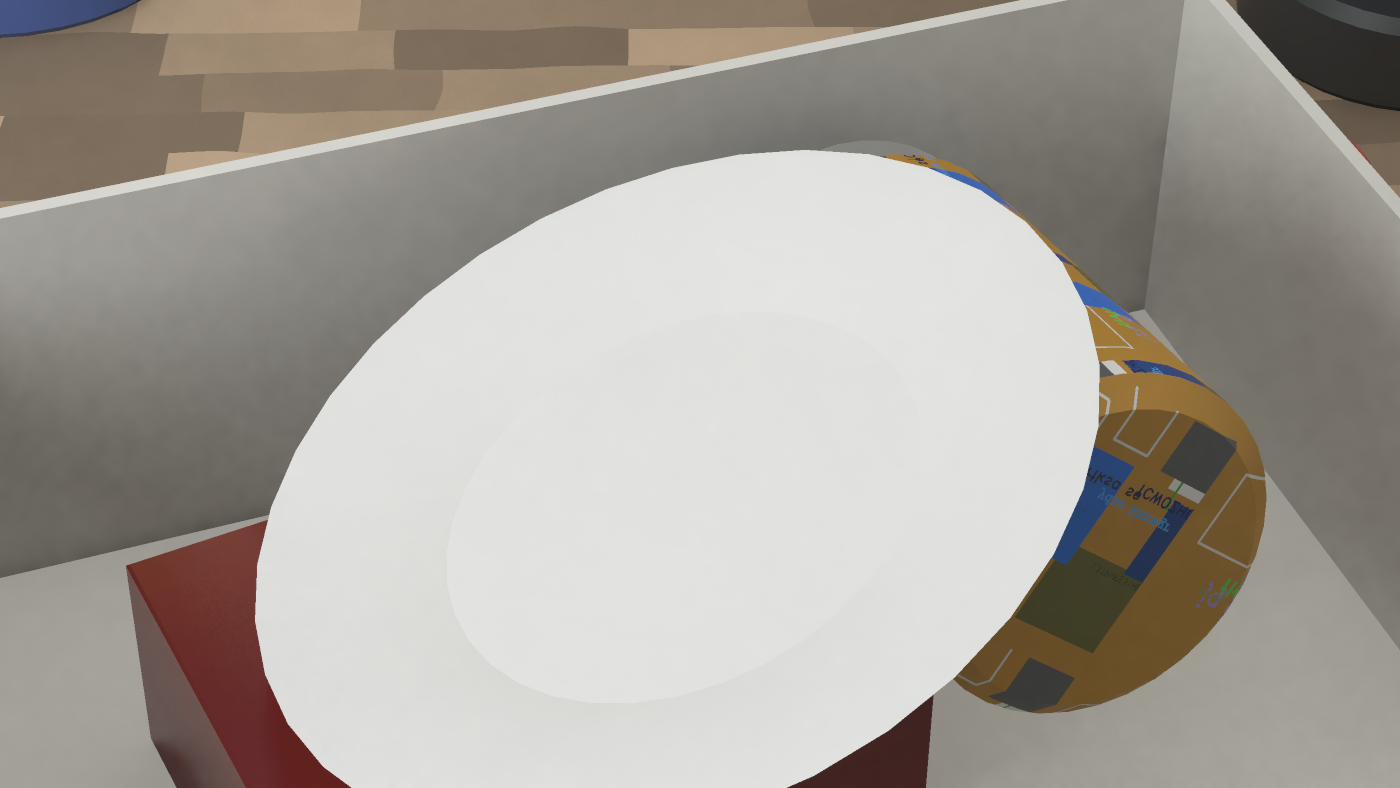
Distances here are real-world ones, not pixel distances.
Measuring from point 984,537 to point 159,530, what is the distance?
0.28 m

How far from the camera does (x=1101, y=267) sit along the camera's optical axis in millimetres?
935

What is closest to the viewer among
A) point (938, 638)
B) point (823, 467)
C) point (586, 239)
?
point (938, 638)

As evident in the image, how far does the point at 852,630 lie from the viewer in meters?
0.68

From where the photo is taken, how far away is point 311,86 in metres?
1.04

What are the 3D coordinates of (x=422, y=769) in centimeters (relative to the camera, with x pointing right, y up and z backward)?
(-5.9, -8.0, -68.9)

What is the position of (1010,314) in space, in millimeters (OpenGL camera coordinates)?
(70, 18, -720)

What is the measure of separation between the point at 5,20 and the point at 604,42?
0.20 metres

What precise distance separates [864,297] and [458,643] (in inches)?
4.88

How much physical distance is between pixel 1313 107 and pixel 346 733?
1.003 feet

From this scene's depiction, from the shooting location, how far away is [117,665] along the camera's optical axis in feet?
2.74

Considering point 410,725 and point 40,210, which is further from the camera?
point 40,210

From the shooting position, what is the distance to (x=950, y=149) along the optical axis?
2.903 feet

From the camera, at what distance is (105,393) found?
0.83m

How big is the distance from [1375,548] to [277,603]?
0.968 feet

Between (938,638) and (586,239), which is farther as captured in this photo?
(586,239)

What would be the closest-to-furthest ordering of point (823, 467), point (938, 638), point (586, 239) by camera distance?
1. point (938, 638)
2. point (823, 467)
3. point (586, 239)

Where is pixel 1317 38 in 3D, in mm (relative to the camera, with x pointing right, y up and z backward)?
(197, 114, -1028)

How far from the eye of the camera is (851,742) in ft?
2.13

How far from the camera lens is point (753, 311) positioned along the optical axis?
76.3 centimetres

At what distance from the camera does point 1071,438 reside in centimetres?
68.6

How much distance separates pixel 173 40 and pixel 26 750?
320 millimetres

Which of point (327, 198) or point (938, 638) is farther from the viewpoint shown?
point (327, 198)
